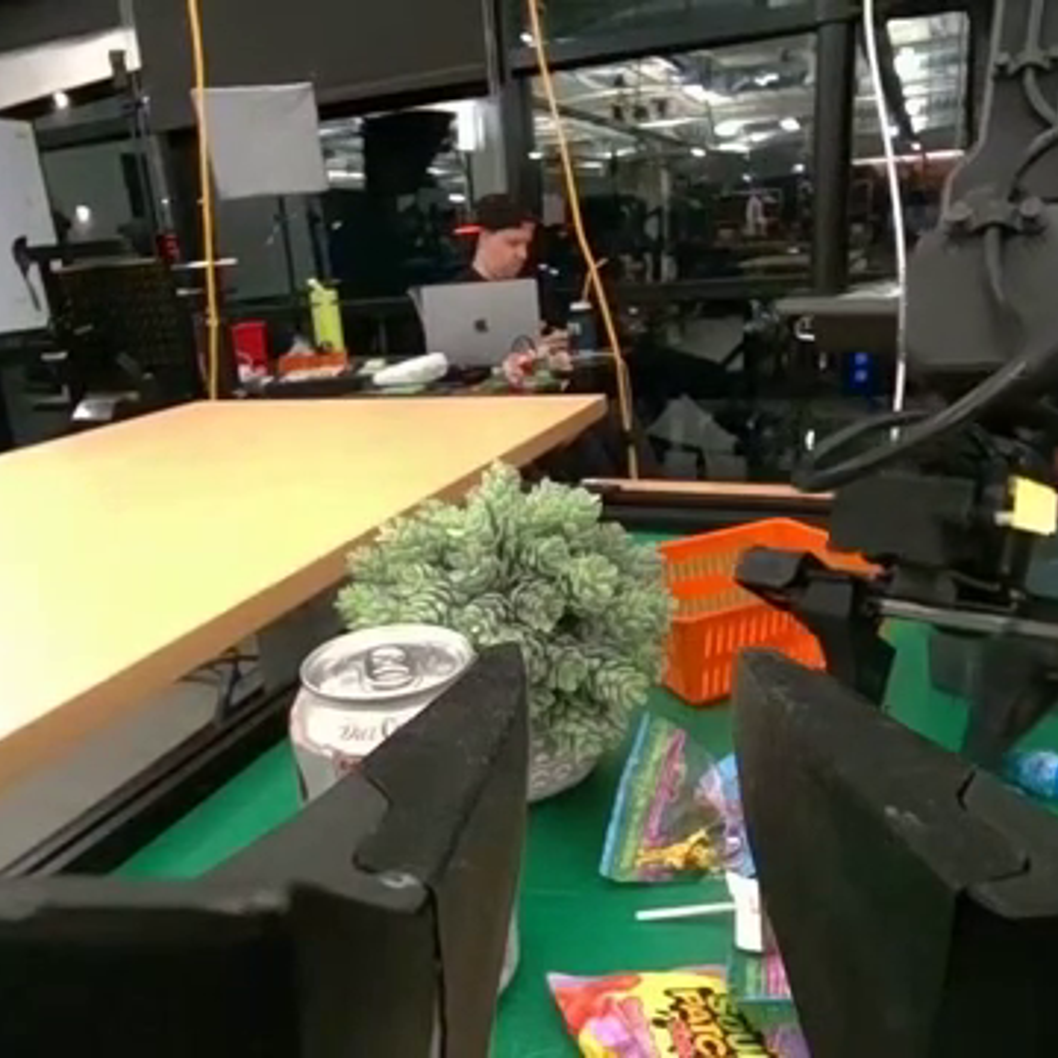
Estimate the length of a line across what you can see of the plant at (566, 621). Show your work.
Real span ≈ 12.8 cm
Edges: (408, 518), (653, 679)
Apparent span = sqrt((653 - 408)^2 + (679 - 518)^2) = 293 px
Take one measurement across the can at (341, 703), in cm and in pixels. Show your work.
Real span ≈ 6.1 cm
Edges: (291, 746), (432, 626)
Apparent span = sqrt((432 - 291)^2 + (746 - 626)^2) = 185 px
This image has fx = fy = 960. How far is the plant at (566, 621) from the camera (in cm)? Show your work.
Depth = focal length * real span / apparent span = 960 * 12.8 / 293 = 41.9 cm
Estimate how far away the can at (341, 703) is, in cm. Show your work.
Depth = focal length * real span / apparent span = 960 * 6.1 / 185 = 31.7 cm
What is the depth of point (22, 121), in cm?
344.8
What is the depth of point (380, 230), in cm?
334.7
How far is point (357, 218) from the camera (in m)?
3.345
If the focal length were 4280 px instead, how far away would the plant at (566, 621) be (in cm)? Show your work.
Depth = focal length * real span / apparent span = 4280 * 12.8 / 293 = 187.0 cm
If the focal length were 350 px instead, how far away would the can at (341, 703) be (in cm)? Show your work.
Depth = focal length * real span / apparent span = 350 * 6.1 / 185 = 11.5 cm
